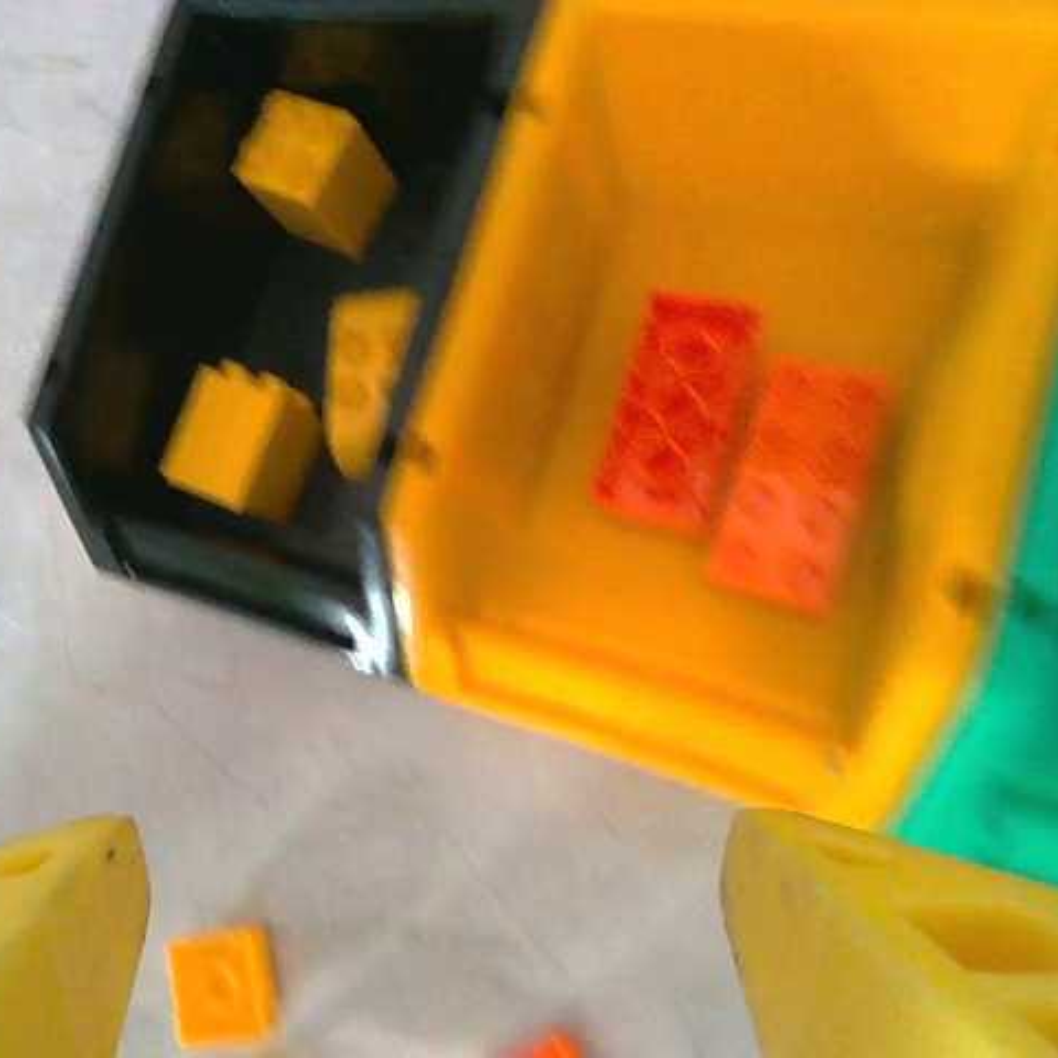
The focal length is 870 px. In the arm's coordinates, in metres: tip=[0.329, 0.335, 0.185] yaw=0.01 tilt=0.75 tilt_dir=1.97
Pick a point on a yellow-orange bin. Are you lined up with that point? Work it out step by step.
Yellow-orange bin: pixel (605, 673)
Where the gripper would land if lowered vertically: (626, 775)
Gap right in the picture ≈ 0.002 m
Gap up in the picture ≈ 0.027 m
Picture right, in the arm's axes = (cos(yaw), sin(yaw)) = (cos(0.01), sin(0.01)) = (1.000, 0.010)
Picture up, in the arm's axes = (-sin(yaw), cos(yaw)) = (-0.010, 1.000)
Move = gap right * picture right + gap up * picture up = 0.002 * (1.000, 0.010) + 0.027 * (-0.010, 1.000) = (0.002, 0.027) m
New position = tip + move = (0.329, 0.335) + (0.002, 0.027) = (0.331, 0.362) m
Length of the move = sqrt(0.002^2 + 0.027^2) = 0.027 m
Lined up (within 0.02 m)? 0.027 >= 0.02, so no
